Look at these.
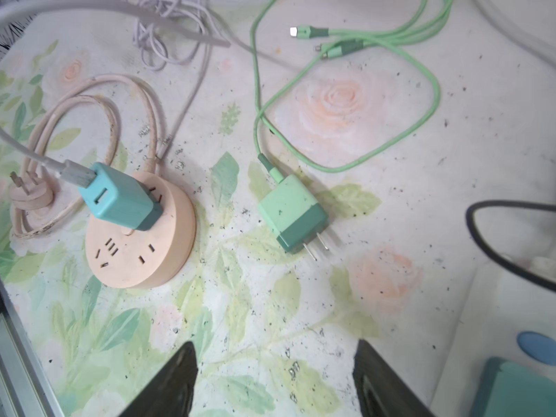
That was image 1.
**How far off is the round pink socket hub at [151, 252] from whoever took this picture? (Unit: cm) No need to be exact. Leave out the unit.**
20

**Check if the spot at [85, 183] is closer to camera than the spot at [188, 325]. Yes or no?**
Yes

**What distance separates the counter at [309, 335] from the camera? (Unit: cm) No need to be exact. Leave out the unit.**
18

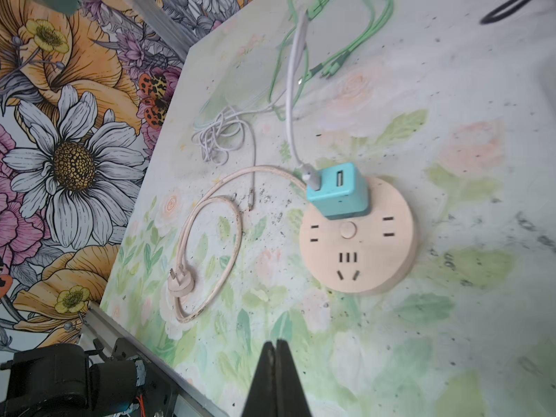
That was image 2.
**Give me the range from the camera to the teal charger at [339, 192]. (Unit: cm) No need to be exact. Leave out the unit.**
18

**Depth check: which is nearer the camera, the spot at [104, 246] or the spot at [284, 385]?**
spot at [284, 385]

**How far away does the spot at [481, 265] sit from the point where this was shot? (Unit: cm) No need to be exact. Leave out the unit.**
17

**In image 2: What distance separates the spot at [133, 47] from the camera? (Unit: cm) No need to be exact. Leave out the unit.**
65

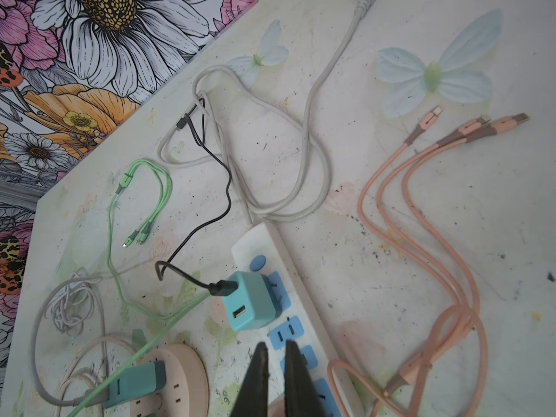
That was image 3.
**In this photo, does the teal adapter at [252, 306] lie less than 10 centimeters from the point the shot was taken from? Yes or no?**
No

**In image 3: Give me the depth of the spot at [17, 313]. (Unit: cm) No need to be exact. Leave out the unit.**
56

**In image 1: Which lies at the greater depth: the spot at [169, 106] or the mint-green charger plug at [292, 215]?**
spot at [169, 106]

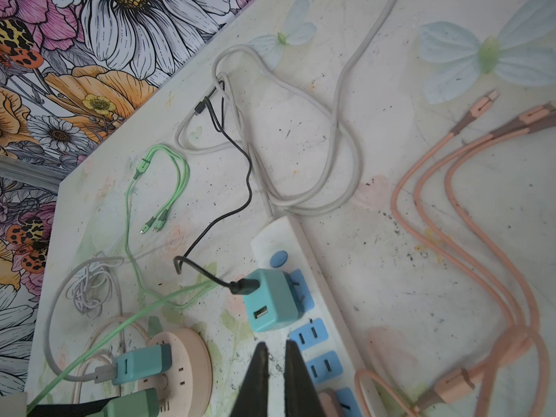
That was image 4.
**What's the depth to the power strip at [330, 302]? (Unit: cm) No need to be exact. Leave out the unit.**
20

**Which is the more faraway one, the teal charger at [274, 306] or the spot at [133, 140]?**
spot at [133, 140]

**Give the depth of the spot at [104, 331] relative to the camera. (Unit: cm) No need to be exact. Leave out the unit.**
40

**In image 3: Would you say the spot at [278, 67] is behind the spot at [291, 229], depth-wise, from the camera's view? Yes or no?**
Yes

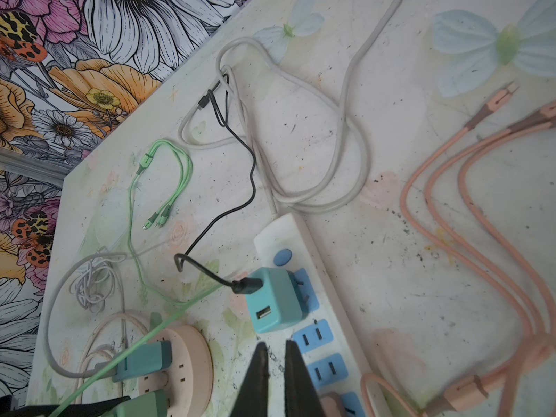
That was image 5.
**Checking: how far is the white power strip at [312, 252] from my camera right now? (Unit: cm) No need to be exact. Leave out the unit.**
21

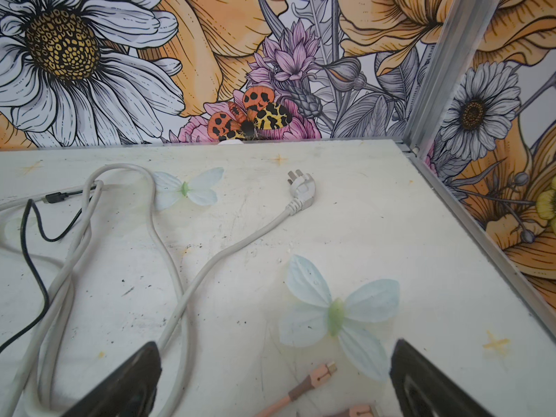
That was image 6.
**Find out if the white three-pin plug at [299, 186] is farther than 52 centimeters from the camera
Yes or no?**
No

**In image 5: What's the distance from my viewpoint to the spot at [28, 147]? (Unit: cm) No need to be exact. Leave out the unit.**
65

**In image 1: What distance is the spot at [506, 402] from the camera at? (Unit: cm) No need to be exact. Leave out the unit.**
10

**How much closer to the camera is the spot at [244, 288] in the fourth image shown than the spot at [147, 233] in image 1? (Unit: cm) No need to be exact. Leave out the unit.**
4

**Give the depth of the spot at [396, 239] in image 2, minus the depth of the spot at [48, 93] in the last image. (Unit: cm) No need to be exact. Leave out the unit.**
-20

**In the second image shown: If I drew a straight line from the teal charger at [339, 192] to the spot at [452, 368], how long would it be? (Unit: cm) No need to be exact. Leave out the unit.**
14

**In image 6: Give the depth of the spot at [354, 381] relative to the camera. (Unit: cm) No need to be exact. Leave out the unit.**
16

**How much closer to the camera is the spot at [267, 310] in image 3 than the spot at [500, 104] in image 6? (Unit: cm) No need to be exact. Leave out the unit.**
12

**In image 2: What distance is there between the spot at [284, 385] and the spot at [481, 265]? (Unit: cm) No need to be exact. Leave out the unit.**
18

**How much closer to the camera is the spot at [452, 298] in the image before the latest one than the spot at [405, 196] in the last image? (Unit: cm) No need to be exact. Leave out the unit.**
14

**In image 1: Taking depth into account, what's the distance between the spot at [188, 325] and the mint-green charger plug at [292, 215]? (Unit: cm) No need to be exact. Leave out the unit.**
13

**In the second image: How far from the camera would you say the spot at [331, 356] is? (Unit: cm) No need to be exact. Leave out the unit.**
21

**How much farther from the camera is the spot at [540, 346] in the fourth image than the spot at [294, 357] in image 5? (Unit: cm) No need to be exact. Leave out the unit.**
7

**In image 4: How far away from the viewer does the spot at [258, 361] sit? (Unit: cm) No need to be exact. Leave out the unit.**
8

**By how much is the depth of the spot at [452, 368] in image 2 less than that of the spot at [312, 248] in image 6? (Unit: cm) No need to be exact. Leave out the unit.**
9

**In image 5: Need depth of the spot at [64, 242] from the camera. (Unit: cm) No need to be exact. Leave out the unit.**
59

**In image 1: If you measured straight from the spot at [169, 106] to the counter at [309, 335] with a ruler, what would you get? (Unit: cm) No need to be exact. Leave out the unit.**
27

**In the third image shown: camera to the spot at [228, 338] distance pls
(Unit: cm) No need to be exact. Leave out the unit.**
26

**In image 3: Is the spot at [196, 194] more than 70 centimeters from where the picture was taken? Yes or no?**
No

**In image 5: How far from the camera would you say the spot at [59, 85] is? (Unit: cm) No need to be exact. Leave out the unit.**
51

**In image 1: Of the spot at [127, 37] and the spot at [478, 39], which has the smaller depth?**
spot at [478, 39]

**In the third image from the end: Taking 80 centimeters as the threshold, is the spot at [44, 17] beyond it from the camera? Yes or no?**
No

